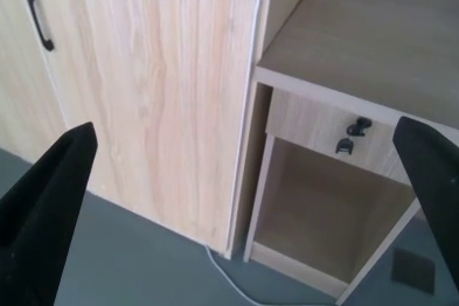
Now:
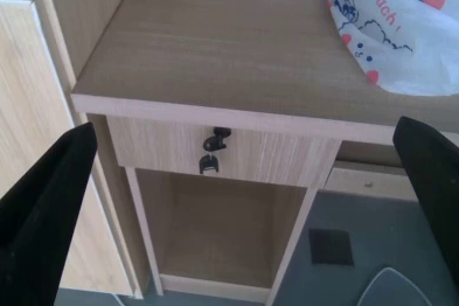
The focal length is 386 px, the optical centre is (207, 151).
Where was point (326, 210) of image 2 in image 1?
[417, 236]
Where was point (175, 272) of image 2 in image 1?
[267, 244]
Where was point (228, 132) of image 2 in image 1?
[369, 124]
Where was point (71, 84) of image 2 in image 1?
[257, 59]
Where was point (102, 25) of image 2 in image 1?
[284, 19]
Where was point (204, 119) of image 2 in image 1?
[355, 108]
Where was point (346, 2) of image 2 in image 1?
out of view
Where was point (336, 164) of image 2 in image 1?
hidden
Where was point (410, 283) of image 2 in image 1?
out of view
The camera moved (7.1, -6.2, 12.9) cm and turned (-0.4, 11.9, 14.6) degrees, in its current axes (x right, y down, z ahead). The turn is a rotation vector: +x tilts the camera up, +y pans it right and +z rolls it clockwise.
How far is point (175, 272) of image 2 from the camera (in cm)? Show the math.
Same point in image 1: (267, 244)
Lens distortion: small
Without the rotation = (267, 244) rotated by (0.4, -11.9, -14.6) degrees = (208, 232)
Parallax in y = 232 - 272 = -40 px
Pixels from centre = 232 - 151 = 81 px
Depth = (focal length × move down - pixels from centre × move ahead) / parallax = (386 × (-6.2) - 81 × 12.9) / (-40) = (-2393.2 - 1044.9) / (-40) = -3438.1 / (-40) = 86.0 cm
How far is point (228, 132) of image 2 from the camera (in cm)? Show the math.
Same point in image 1: (369, 124)
Lens distortion: small
Without the rotation = (369, 124) rotated by (0.4, -11.9, -14.6) degrees = (271, 95)
Parallax in x = 271 - 228 = 43 px
Pixels from centre = 271 - 207 = 64 px
Depth = (focal length × move right - pixels from centre × move ahead) / parallax = (386 × 7.1 - 64 × 12.9) / 43 = (2740.6 - 825.6) / 43 = 1915 / 43 = 44.5 cm
